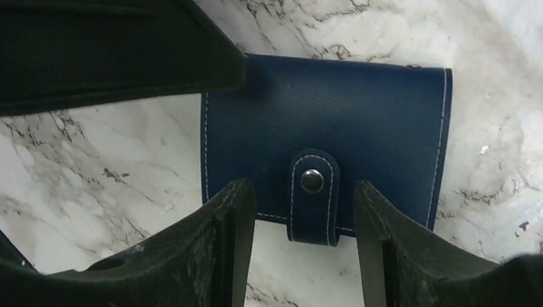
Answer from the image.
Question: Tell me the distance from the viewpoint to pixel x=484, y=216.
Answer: Approximately 170 mm.

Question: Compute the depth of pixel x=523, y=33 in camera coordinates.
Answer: Approximately 154 mm.

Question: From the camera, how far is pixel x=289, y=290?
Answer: Approximately 199 mm.

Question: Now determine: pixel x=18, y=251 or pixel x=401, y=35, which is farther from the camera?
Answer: Pixel x=18, y=251.

